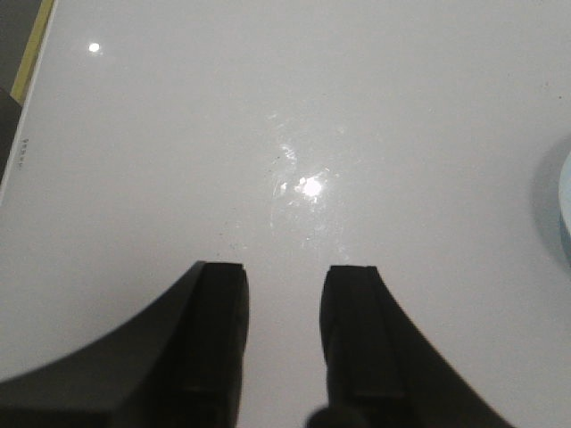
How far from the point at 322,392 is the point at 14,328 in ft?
0.970

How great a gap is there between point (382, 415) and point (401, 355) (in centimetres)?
1.4

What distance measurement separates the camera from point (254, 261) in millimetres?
405

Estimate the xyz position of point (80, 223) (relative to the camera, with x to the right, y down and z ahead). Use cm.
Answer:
(-21.5, 3.1, 46.1)

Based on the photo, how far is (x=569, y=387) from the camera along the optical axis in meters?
0.316

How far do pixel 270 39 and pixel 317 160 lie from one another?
0.190m

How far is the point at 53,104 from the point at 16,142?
0.209ft

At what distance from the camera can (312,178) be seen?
0.435 meters

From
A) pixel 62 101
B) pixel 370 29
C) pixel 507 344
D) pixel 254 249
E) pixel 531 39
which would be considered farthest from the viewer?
pixel 62 101

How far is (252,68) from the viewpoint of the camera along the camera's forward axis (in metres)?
0.522

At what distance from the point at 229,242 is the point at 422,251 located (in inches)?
6.94

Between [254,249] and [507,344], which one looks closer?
[507,344]

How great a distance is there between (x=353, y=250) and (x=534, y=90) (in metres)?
0.245

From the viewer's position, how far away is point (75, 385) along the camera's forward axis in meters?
0.065

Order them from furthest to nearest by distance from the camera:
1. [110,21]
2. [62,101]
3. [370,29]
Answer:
[110,21] > [62,101] > [370,29]

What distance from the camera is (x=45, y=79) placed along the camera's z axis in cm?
58.0

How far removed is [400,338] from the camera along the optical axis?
8.7cm

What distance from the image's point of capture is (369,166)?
1.411ft

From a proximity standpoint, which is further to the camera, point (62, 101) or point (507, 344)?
point (62, 101)

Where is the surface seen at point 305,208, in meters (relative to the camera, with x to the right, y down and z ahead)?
(0.019, 0.014, 0.421)

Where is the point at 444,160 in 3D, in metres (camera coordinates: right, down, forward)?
(0.151, -0.033, 0.419)

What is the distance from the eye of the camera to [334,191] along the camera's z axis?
16.69 inches

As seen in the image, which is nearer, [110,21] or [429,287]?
[429,287]
